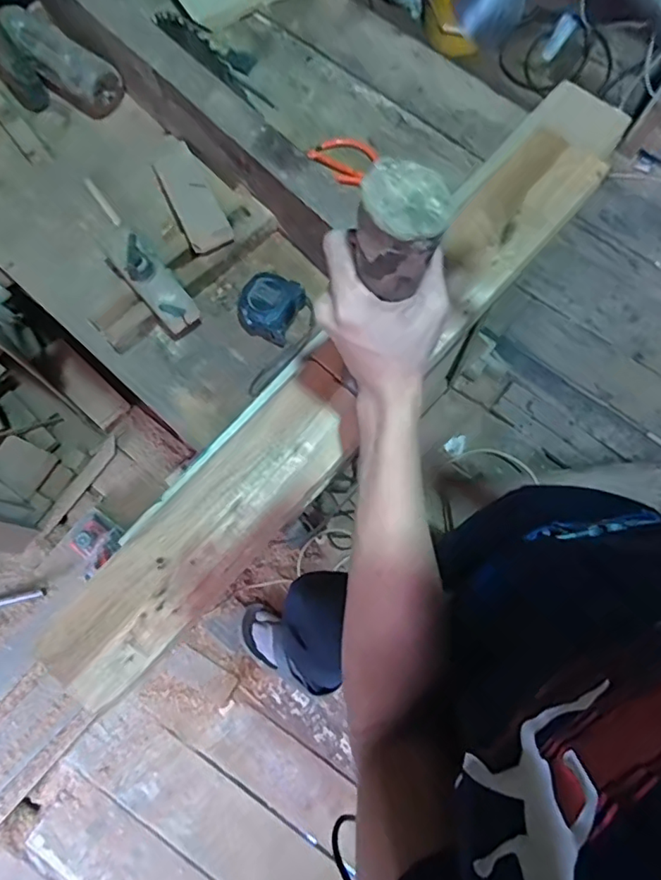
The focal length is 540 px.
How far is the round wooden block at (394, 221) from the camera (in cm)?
30.4
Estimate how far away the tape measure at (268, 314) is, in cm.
62.5
